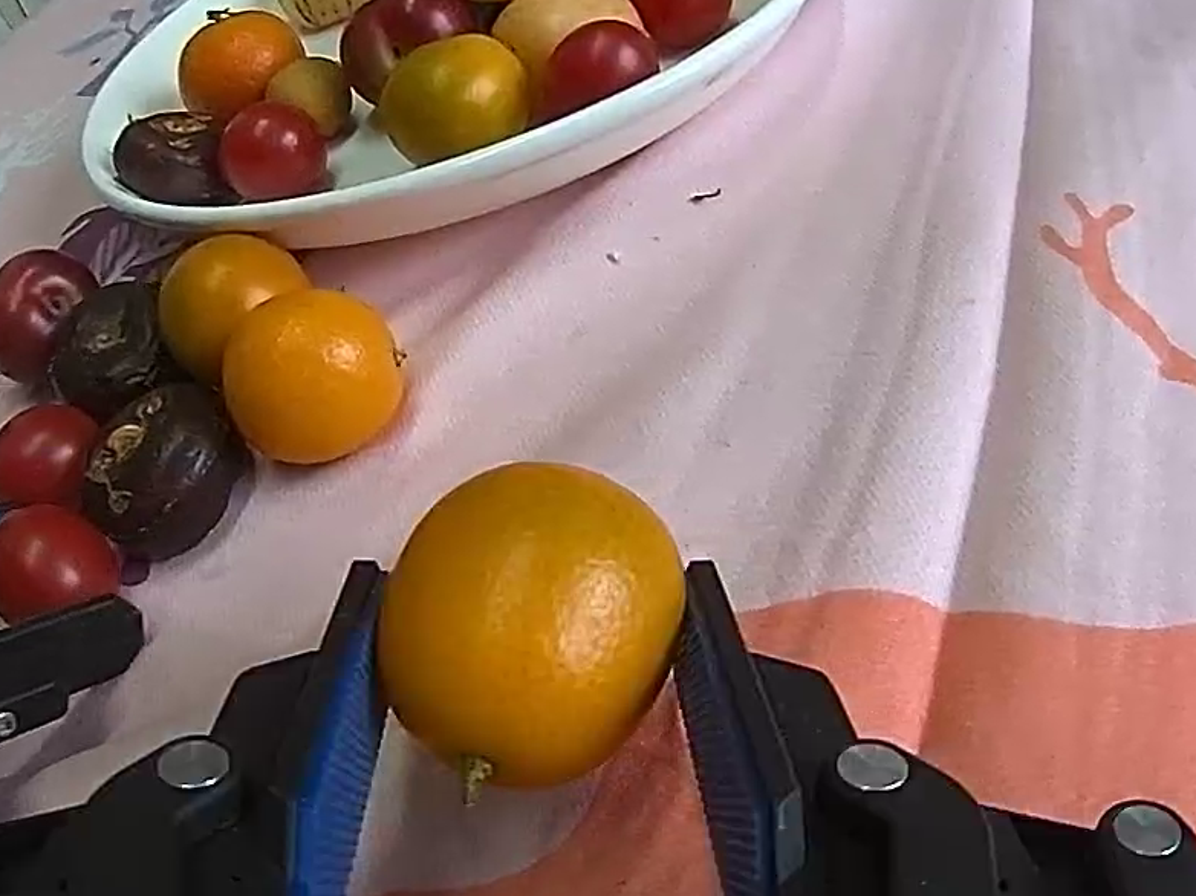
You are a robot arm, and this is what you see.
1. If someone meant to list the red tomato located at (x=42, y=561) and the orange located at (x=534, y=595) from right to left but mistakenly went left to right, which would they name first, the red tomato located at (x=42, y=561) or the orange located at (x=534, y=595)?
The red tomato.
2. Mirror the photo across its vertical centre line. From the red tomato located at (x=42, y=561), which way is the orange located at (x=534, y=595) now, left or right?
Left.
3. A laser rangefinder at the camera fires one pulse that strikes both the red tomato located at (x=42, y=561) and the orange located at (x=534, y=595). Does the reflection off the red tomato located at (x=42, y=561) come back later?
Yes.
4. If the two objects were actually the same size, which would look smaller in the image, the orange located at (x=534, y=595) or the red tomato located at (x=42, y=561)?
The red tomato.
